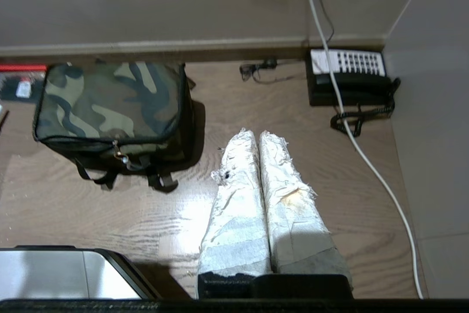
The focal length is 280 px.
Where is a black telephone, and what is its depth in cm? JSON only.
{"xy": [367, 87], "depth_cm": 71.4}
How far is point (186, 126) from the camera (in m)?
0.646
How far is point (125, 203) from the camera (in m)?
0.701
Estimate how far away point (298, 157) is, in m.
0.723
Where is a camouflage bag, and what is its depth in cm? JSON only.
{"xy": [114, 122], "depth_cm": 59.1}
